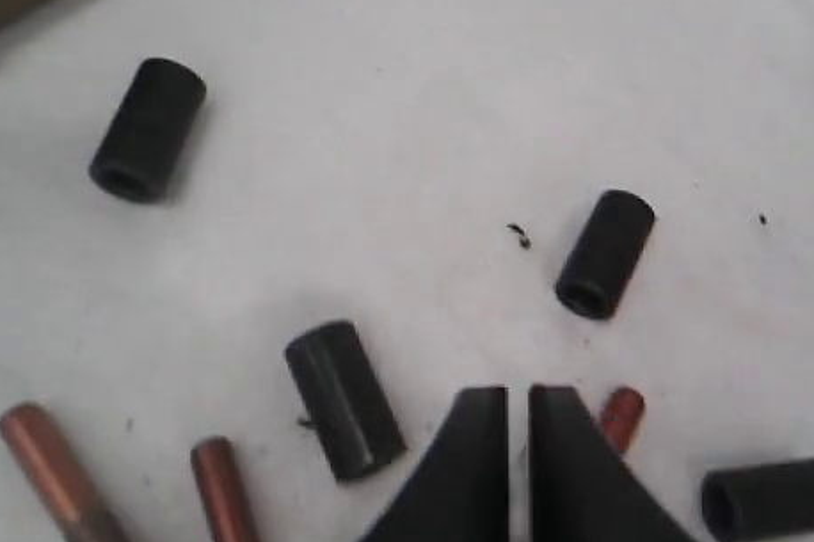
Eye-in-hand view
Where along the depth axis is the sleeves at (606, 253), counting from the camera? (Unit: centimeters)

23.5

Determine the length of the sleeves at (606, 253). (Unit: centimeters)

3.8

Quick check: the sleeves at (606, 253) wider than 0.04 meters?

no

